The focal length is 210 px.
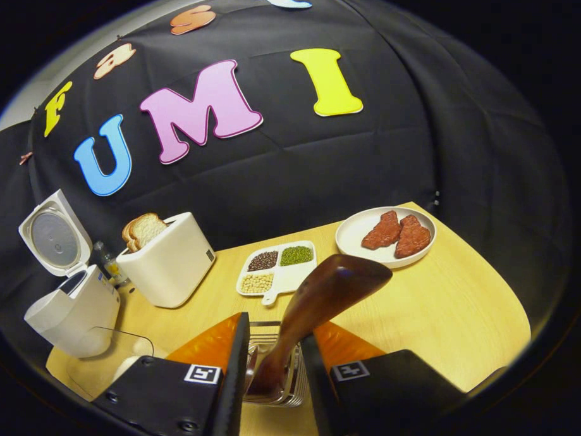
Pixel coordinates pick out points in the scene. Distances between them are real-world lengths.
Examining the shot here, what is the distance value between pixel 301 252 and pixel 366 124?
17.84 inches

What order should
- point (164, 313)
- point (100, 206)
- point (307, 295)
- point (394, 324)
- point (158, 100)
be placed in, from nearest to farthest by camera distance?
1. point (307, 295)
2. point (394, 324)
3. point (164, 313)
4. point (158, 100)
5. point (100, 206)

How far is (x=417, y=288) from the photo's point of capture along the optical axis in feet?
0.768

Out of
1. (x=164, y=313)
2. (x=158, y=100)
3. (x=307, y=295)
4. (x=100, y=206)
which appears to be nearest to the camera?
(x=307, y=295)

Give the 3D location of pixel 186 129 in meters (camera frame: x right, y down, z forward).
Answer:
(-0.304, -0.309, 0.498)

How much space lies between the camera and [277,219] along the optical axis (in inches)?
24.41

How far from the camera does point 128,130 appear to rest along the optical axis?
47.2cm

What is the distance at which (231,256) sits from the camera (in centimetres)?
49.6

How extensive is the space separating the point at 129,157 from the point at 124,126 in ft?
0.476

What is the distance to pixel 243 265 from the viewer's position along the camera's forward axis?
442 millimetres

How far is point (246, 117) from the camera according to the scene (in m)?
0.495

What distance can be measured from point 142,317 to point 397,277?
1.759 ft

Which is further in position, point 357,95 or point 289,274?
point 357,95

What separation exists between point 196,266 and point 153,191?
1.230ft

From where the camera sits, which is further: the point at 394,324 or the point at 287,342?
the point at 394,324

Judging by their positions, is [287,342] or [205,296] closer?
[287,342]

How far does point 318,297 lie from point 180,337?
33.6cm

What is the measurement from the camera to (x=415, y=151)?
21.37 inches

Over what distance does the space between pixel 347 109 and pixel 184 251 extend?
0.599 metres

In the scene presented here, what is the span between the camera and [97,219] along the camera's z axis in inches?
22.77

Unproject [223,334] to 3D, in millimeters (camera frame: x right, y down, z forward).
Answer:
(-38, 79, 98)

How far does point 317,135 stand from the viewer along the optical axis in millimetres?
523

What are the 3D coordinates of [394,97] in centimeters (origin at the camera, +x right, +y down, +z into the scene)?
(34.3, -43.5, 47.2)
